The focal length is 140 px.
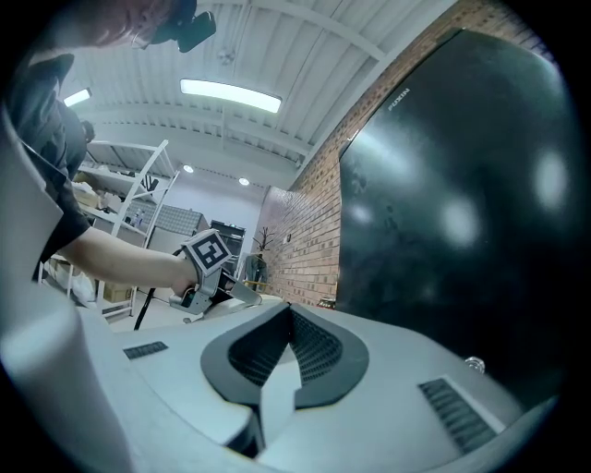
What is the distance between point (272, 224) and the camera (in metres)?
2.985

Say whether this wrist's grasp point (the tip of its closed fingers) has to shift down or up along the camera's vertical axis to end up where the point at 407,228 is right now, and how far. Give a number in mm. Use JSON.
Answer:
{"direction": "up", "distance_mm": 61}

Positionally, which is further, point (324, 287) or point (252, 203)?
point (252, 203)

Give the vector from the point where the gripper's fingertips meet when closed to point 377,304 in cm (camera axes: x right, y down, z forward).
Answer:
(10.7, 3.1, 4.0)

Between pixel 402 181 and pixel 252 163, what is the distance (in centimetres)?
232.8

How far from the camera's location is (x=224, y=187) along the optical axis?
16.622 feet

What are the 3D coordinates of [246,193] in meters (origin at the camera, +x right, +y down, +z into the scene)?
(-2.031, -1.729, 5.384)

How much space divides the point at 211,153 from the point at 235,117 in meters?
0.688

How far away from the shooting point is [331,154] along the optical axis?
1.226 metres

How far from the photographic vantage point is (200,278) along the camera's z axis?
214 mm

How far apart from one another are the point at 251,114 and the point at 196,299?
91.34 inches

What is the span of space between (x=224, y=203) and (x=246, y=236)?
1.558m

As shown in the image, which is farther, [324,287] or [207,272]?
[324,287]

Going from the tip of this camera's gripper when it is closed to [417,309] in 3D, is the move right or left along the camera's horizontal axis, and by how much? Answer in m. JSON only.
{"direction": "right", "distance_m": 0.124}

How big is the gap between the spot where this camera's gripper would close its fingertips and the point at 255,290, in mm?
2264

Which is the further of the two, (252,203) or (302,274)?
(252,203)

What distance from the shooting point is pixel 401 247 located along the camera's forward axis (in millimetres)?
136

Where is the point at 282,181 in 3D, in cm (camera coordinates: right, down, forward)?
(-24.1, -95.3, 234.4)

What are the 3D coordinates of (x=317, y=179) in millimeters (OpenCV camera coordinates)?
(227, -599, 1416)

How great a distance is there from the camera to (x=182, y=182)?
14.537ft

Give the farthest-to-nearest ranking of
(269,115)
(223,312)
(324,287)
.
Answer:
(269,115)
(324,287)
(223,312)

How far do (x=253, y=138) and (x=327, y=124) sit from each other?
1.172 metres

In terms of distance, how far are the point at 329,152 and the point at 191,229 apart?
257.3 centimetres

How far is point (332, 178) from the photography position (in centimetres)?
111.4

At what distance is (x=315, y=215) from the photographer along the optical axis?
125.6 cm

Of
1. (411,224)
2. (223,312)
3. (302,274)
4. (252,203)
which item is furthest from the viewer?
(252,203)

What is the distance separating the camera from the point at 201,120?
144.7 centimetres
